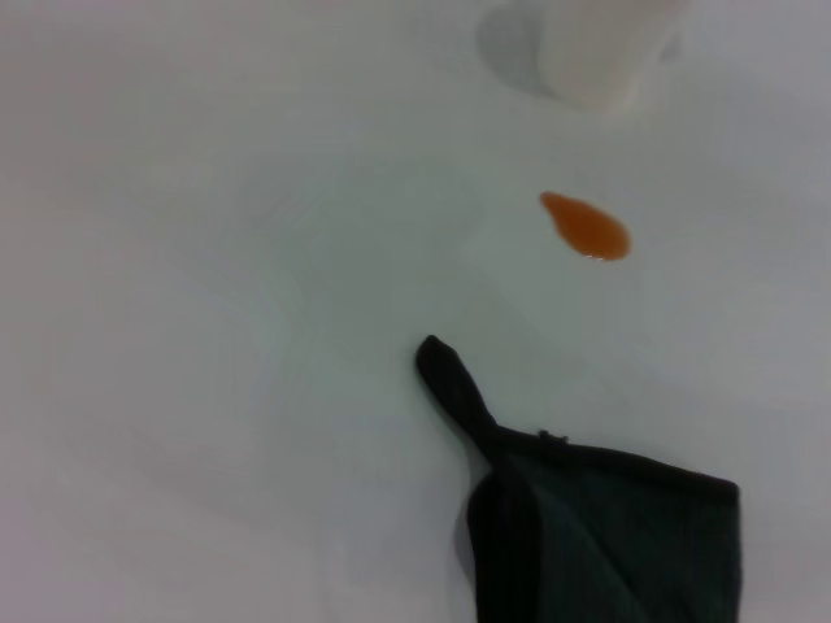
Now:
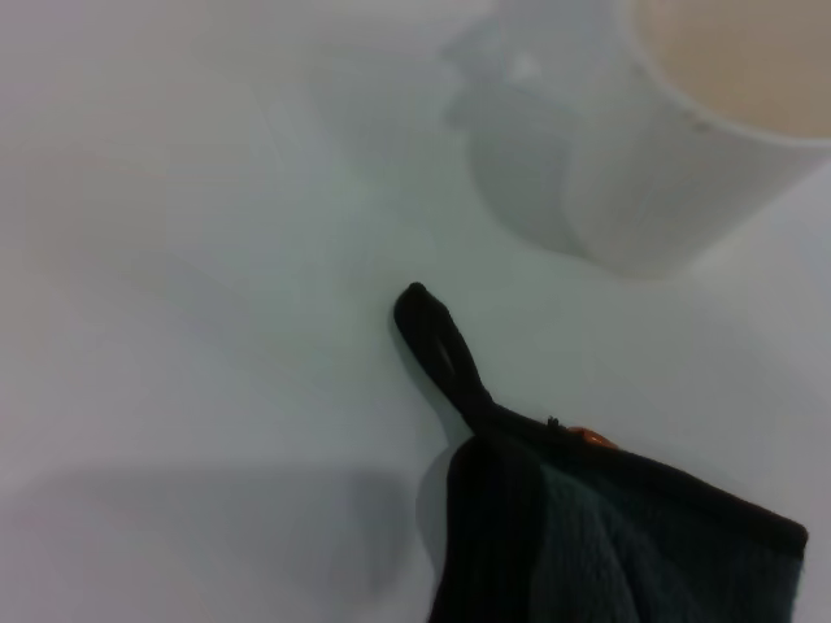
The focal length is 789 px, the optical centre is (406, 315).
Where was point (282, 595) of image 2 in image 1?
[396, 262]
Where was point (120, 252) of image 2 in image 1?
[275, 90]
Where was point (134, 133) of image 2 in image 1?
[274, 28]
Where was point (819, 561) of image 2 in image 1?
[711, 259]
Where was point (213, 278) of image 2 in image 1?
[333, 106]
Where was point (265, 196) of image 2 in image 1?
[359, 65]
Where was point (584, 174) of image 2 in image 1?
[558, 43]
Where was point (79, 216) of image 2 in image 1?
[247, 70]
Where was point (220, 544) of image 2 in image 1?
[356, 237]
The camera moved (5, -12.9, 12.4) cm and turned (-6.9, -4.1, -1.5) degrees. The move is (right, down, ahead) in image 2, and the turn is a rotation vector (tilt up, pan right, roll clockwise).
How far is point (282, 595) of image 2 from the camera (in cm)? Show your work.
Match in image 1: (396, 262)
Lens distortion: small
With the camera's turn undone = (396, 262) rotated by (6.9, 4.1, 1.5) degrees = (456, 166)
Shift in y = 166 − 595 = -429 px
Pixels from centre = 166 − 315 = -149 px
Depth = (focal length × move down − pixels from centre × move ahead) ÷ shift = (789 × (-12.9) − (-149) × 12.4) ÷ (-429) = (-10178.1 − (-1847.6)) ÷ (-429) = -8330.5 ÷ (-429) = 19.4 cm
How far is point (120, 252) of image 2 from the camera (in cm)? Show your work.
Match in image 1: (275, 90)
Lens distortion: small
With the camera's turn undone = (275, 90) rotated by (6.9, 4.1, 1.5) degrees = (335, -17)
Shift in y = -17 − 252 = -269 px
Pixels from centre = -17 − 315 = -332 px
Depth = (focal length × move down − pixels from centre × move ahead) ÷ shift = (789 × (-12.9) − (-332) × 12.4) ÷ (-269) = (-10178.1 − (-4116.8)) ÷ (-269) = -6061.3 ÷ (-269) = 22.5 cm
